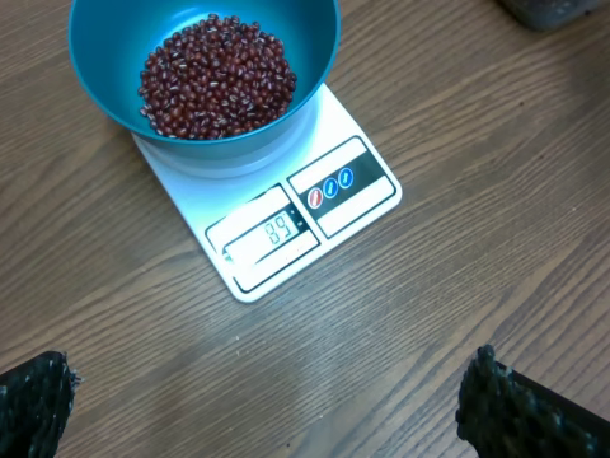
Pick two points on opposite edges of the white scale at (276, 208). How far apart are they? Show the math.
True size: about 15.2 cm
Edge pixels: (188, 223), (350, 115)
Apparent size = sqrt((350 - 188)^2 + (223 - 115)^2) = 195 px
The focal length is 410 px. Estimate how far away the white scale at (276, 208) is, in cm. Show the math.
Depth = focal length * true size / apparent size = 410 * 15.2 / 195 = 32.0 cm
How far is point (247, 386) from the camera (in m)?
0.297
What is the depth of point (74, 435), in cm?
28.8
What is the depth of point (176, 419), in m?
0.291
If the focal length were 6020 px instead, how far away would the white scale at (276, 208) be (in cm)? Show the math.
Depth = focal length * true size / apparent size = 6020 * 15.2 / 195 = 469.3 cm
